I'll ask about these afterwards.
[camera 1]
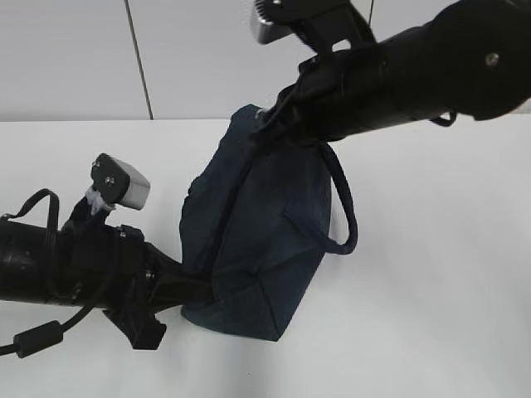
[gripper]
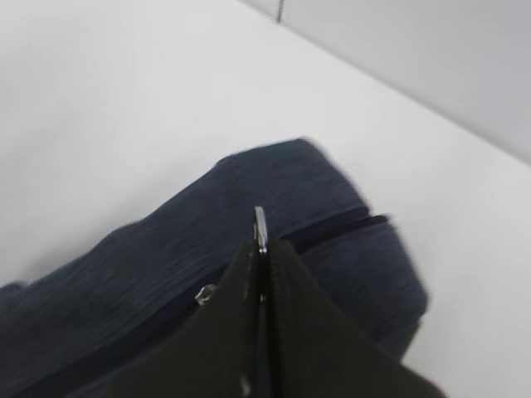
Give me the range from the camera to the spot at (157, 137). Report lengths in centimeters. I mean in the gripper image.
41.8 cm.
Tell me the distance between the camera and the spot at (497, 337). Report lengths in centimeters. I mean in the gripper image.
32.2 cm.
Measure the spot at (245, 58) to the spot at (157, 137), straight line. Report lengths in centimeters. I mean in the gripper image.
15.2 cm.
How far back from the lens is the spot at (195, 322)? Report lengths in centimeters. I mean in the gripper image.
7.8 cm.
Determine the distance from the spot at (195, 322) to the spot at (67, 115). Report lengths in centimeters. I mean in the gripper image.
41.2 cm.
